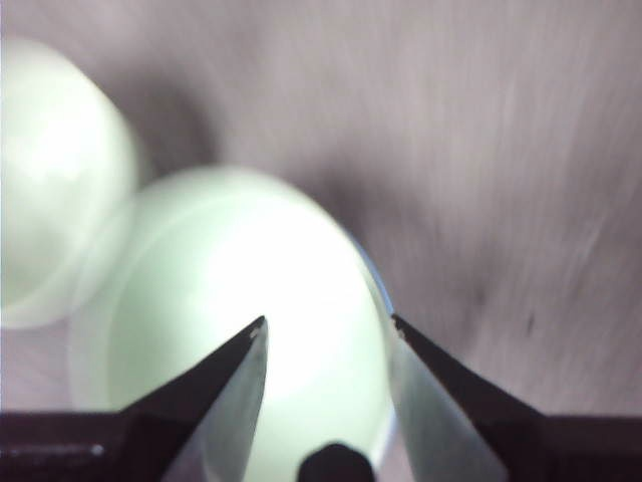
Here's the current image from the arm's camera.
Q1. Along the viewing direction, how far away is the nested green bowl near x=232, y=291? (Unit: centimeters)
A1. about 23 cm

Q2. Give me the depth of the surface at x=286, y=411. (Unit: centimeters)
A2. about 21 cm

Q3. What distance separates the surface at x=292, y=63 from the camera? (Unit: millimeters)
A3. about 271 mm

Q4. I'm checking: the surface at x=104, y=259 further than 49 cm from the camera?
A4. no

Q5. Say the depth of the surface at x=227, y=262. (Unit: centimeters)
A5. about 23 cm

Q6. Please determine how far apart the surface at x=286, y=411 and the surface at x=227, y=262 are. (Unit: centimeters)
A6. about 8 cm

